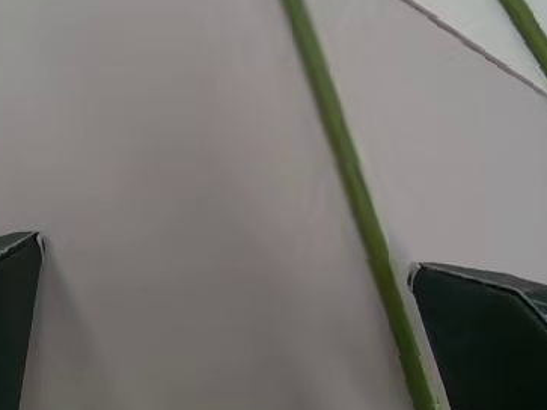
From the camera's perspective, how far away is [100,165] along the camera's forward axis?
10.2cm

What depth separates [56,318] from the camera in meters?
0.10

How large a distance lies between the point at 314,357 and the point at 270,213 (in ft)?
0.09

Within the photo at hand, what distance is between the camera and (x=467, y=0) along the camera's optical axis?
5.44 inches

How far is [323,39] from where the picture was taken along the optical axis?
12.2cm

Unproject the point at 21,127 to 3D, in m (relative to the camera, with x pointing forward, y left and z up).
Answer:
(0.100, 0.044, 0.014)

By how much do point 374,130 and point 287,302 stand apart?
0.04 m

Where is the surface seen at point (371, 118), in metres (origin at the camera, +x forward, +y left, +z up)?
(0.122, -0.019, 0.017)

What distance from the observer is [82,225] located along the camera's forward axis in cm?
9.9

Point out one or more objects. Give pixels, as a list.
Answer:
- wire hanger (339, 160)

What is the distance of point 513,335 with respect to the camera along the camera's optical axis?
0.08m

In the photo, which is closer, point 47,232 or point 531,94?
point 47,232

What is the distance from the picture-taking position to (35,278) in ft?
0.30

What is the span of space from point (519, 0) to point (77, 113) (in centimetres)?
10.3

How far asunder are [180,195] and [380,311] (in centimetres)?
4.3

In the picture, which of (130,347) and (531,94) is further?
(531,94)

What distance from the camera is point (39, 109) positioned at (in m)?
0.10

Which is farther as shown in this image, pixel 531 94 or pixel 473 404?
pixel 531 94
